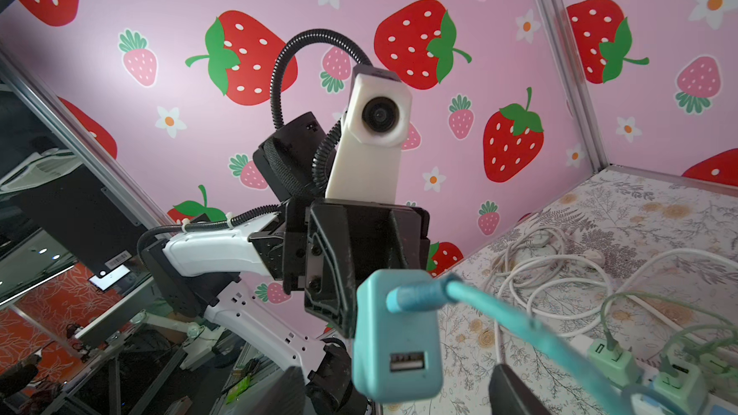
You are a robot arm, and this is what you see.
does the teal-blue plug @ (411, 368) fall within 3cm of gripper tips Yes.
